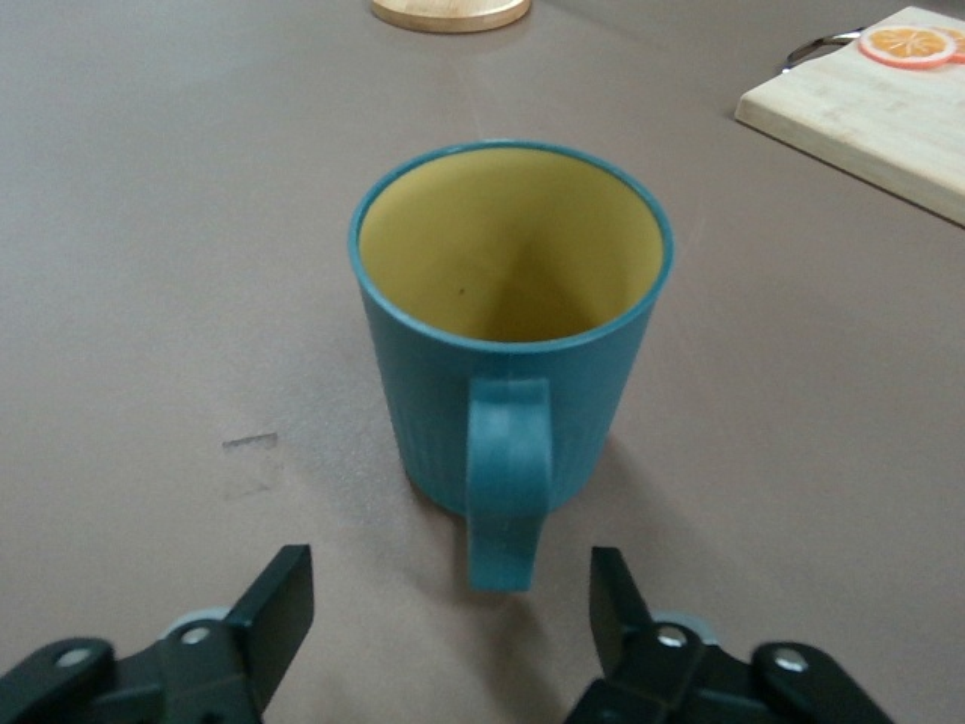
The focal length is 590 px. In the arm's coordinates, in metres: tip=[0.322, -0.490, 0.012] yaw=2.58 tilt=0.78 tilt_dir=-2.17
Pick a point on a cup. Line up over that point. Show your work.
Cup: pixel (513, 392)
Spot straight below the gripper: (452, 614)
Gap right in the picture ≈ 0.016 m
Gap up in the picture ≈ 0.020 m
Picture right, in the arm's axes = (cos(yaw), sin(yaw)) = (cos(2.58), sin(2.58)) = (-0.846, 0.533)
Picture up, in the arm's axes = (-sin(yaw), cos(yaw)) = (-0.533, -0.846)
Move = gap right × picture right + gap up × picture up = 0.016 × (-0.846, 0.533) + 0.020 × (-0.533, -0.846) = (-0.024, -0.008) m
Goal = tip + move = (0.322, -0.490) + (-0.024, -0.008) = (0.298, -0.498) m
Distance to move = √((-0.024)² + (-0.008)²) = 0.025 m
Lined up before the move (within 0.02 m)? 0.025 ≥ 0.02, so no
